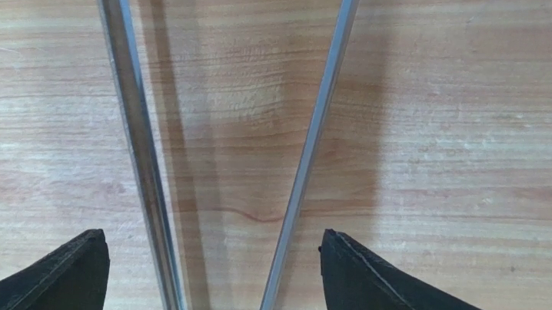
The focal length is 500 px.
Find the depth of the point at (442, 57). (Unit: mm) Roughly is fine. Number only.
174
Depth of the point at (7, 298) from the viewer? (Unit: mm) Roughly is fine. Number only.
85
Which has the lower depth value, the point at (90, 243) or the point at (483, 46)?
point at (90, 243)
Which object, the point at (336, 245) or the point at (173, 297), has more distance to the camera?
point at (173, 297)
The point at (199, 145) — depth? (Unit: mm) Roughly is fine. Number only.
184
